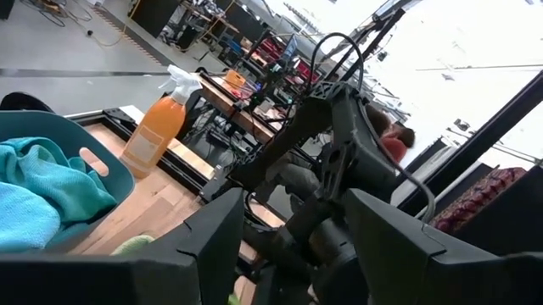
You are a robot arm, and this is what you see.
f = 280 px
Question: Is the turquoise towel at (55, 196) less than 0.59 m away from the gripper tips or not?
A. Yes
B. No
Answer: A

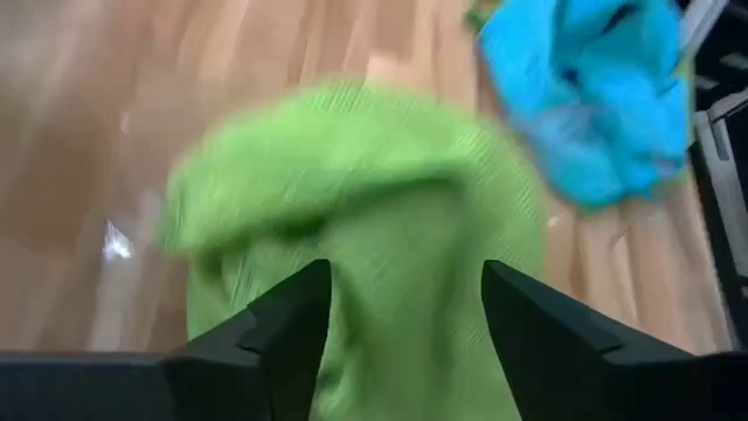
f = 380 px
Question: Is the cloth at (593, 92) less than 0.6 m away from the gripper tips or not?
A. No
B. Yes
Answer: B

